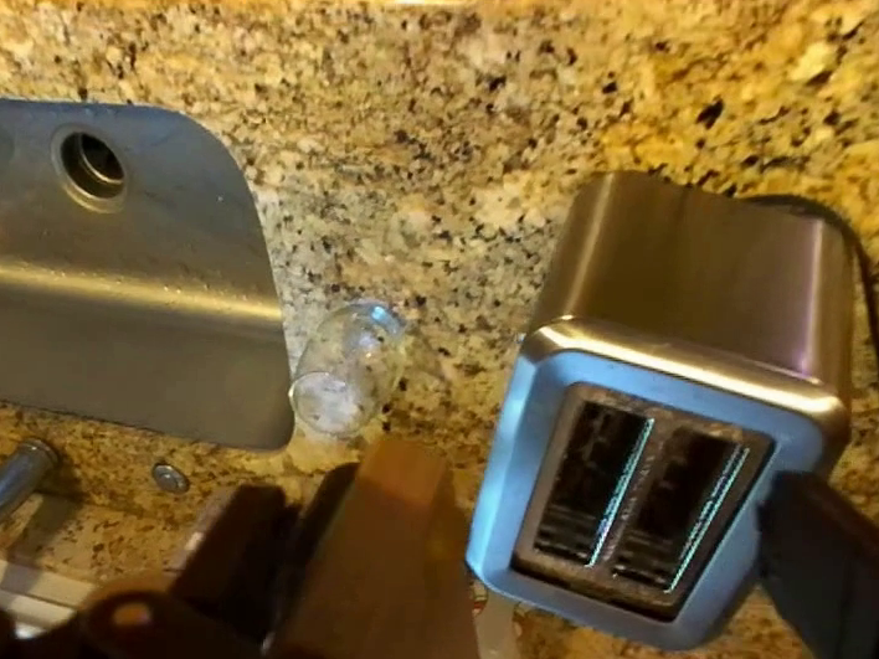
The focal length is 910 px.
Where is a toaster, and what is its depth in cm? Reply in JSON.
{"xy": [678, 376], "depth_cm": 50.8}
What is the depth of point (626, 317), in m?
0.526
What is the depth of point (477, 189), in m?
0.699
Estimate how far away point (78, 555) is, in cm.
114.9
